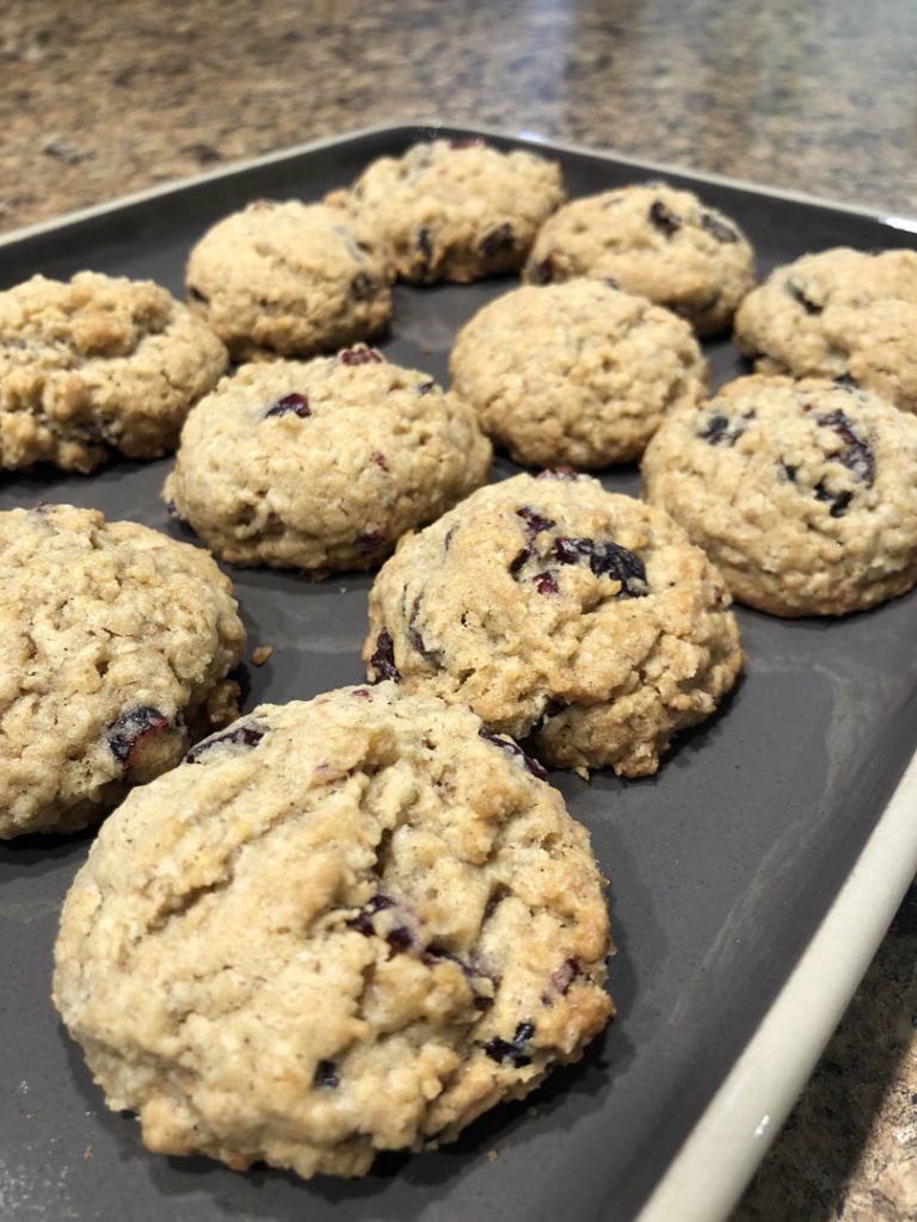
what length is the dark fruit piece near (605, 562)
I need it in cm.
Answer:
1.7
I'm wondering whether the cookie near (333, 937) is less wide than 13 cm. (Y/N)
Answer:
Y
